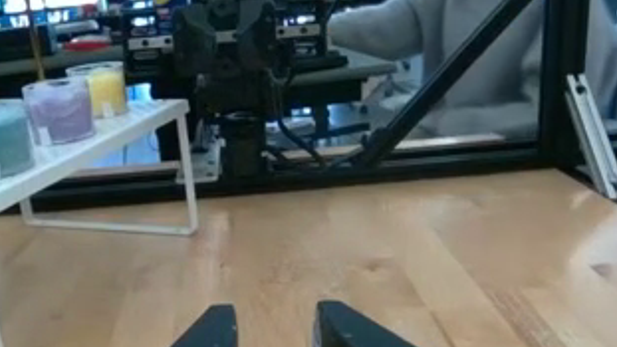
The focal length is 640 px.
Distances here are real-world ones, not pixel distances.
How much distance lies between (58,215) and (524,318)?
1.697 ft

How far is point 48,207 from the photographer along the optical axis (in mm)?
750

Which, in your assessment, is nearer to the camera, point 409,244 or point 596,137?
point 409,244

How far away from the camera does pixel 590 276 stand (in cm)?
52.9

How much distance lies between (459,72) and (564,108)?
0.126 m

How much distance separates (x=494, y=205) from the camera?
69.4 centimetres

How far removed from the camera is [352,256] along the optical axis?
58.4cm

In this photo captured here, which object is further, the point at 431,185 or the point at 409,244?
the point at 431,185

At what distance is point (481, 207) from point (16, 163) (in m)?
0.468

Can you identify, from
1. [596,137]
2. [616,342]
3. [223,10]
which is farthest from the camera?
[596,137]

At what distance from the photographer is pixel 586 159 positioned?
0.739 metres

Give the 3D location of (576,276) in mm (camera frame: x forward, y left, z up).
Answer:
(530, -204, -81)

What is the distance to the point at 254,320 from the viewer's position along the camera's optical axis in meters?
0.482

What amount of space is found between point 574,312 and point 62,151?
15.02 inches

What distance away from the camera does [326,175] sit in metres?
0.775

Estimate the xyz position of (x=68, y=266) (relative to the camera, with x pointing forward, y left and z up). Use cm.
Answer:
(58.8, 23.1, -9.0)

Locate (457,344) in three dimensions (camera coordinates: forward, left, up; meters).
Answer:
(0.442, -0.097, -0.115)

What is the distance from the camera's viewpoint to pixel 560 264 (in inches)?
21.83

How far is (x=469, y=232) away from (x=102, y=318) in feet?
1.124

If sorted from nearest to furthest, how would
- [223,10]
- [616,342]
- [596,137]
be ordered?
[616,342]
[223,10]
[596,137]

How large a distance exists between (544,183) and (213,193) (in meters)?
0.369

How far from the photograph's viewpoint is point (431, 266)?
0.559m
